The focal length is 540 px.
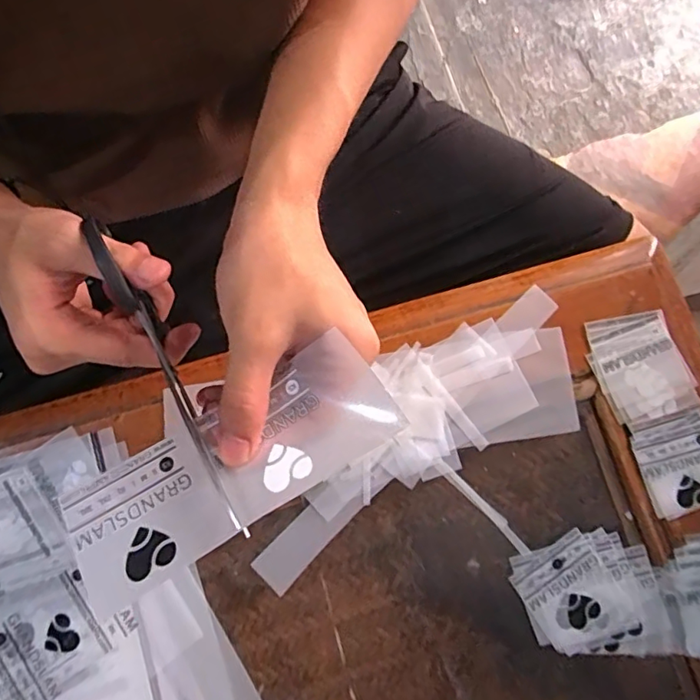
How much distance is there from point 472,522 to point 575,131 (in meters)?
0.944

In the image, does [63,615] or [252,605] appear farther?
[252,605]

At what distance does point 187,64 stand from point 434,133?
0.226 meters

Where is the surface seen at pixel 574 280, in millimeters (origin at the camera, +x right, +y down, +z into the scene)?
(167, -56, 415)

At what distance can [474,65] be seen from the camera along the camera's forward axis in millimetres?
1077

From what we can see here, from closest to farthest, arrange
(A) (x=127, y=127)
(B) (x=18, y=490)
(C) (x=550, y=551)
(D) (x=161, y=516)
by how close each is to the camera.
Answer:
(D) (x=161, y=516) → (A) (x=127, y=127) → (B) (x=18, y=490) → (C) (x=550, y=551)

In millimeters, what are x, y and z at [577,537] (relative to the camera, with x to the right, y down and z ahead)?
(149, 120, 395)

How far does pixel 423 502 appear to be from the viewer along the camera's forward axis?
41.4cm

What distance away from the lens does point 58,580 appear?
0.359 meters

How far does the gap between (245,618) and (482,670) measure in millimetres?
170

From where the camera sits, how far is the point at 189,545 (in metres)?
0.252

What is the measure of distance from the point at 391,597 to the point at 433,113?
0.378 metres

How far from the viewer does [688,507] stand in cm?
40.3

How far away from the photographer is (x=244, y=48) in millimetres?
282

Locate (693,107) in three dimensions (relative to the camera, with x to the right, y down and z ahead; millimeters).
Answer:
(704, -506, 1099)

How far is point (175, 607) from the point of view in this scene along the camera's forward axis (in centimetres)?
36.8

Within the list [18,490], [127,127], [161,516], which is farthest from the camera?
[18,490]

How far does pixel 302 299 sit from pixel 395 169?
0.233m

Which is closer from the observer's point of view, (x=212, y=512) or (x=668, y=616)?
(x=212, y=512)

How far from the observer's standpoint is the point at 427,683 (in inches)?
16.59

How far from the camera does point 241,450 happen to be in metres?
0.256

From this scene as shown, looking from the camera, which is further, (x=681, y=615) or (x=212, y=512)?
(x=681, y=615)

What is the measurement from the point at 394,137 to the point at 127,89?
0.222 meters
